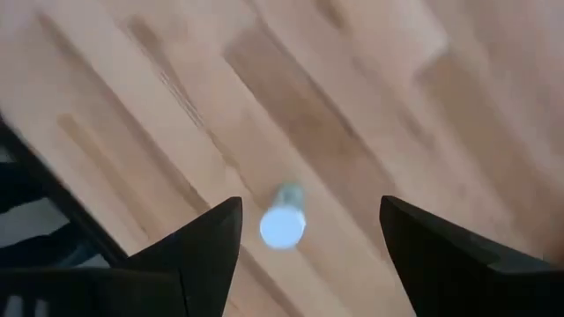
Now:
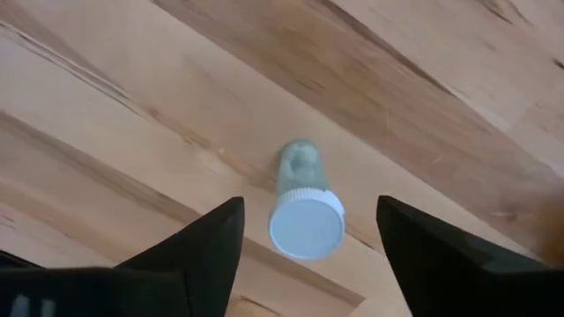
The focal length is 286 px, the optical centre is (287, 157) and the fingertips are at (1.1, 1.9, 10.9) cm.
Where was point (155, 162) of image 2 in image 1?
[199, 166]
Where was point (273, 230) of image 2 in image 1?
[262, 228]
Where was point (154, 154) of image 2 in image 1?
[200, 161]
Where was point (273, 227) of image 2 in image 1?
[262, 226]
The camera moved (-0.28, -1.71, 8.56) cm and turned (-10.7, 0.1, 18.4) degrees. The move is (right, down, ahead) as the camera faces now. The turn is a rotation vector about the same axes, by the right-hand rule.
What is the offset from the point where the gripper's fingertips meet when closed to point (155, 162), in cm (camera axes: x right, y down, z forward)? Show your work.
Match in image 1: (199, 166)
Lens distortion: small
With the camera's turn undone = (199, 166) rotated by (10.7, -0.1, -18.4) degrees = (197, 141)
Parallax in x = 197 - 155 = 42 px
Pixels from centre = 197 - 287 = -90 px
Depth = (focal length × move right - pixels from centre × move ahead) / parallax = (286 × (-0.28) - (-90) × 8.56) / 42 = (-80.08 - (-770.4)) / 42 = 690.32 / 42 = 16.4 cm
Right of the camera = (x - centre x) × depth / focal length = (155 - 287) × 16.4 / 286 = -7.6 cm
Down from the camera = (y - centre y) × depth / focal length = (162 - 157) × 16.4 / 286 = 0.3 cm
From the fingertips = (right, down, depth) - fingertips = (-7.6, 0.3, 16.4) - (1.1, 1.9, 10.9) = (-8.7, -1.6, 5.5) cm
Would closing now pinch that exact spot? no
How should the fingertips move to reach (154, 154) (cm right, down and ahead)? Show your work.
Match in image 1: (200, 161)
Lens distortion: small
With the camera's turn undone = (200, 161) rotated by (10.7, -0.1, -18.4) degrees = (196, 136)
Parallax in x = 196 - 154 = 42 px
Pixels from centre = 196 - 287 = -91 px
Depth = (focal length × move right - pixels from centre × move ahead) / parallax = (286 × (-0.28) - (-91) × 8.56) / 42 = (-80.08 - (-778.96)) / 42 = 698.88 / 42 = 16.6 cm
Right of the camera = (x - centre x) × depth / focal length = (154 - 287) × 16.6 / 286 = -7.7 cm
Down from the camera = (y - centre y) × depth / focal length = (154 - 157) × 16.6 / 286 = -0.2 cm
From the fingertips = (right, down, depth) - fingertips = (-7.7, -0.2, 16.6) - (1.1, 1.9, 10.9) = (-8.8, -2.1, 5.7) cm
Would closing now pinch that exact spot? no
